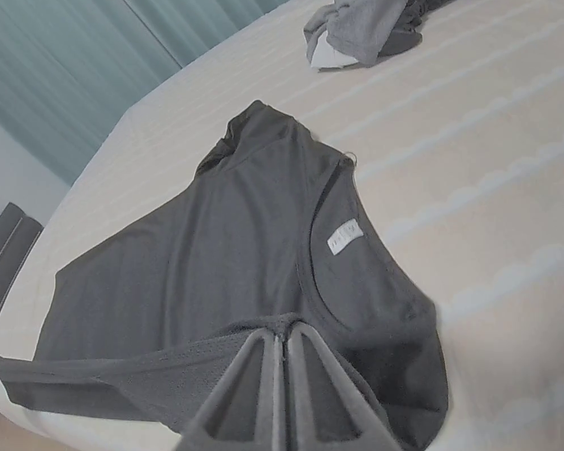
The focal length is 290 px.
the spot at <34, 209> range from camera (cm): 205.0
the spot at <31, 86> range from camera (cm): 159.5
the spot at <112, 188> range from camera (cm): 68.4
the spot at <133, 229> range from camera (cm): 47.3
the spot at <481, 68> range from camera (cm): 26.3
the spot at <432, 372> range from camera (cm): 15.6
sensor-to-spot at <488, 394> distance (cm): 13.8
